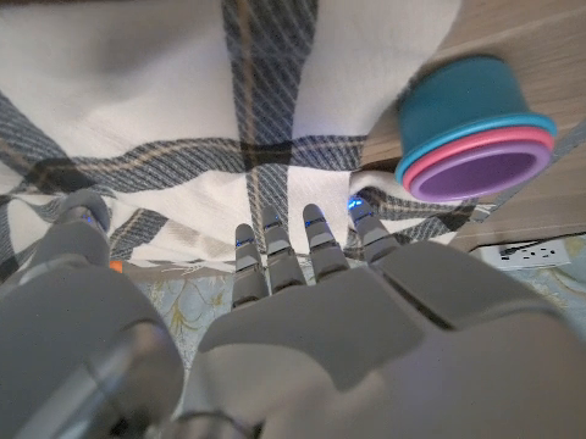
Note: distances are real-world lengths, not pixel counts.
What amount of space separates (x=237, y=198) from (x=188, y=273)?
1.944 ft

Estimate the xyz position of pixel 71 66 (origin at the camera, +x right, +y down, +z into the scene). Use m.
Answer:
(-0.112, -0.071, 0.126)

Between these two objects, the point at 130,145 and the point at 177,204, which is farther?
the point at 177,204

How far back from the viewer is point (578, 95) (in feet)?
0.651

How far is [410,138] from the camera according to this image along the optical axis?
0.176 m

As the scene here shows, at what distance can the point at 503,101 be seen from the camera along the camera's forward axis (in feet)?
0.487

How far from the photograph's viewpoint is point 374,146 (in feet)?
0.759

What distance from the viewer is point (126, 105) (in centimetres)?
15.2

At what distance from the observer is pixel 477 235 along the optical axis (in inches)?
21.12

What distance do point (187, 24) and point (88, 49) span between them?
50 mm

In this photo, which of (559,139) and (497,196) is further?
(497,196)

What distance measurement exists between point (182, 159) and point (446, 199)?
0.614 ft

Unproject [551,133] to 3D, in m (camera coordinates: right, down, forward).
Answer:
(0.126, -0.039, 0.152)

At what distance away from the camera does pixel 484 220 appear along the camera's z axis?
17.68 inches

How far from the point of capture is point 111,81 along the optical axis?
0.137 meters

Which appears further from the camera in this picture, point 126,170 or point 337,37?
point 126,170

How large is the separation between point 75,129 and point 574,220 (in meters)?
0.656

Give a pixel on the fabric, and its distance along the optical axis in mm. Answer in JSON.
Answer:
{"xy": [181, 110], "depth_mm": 162}
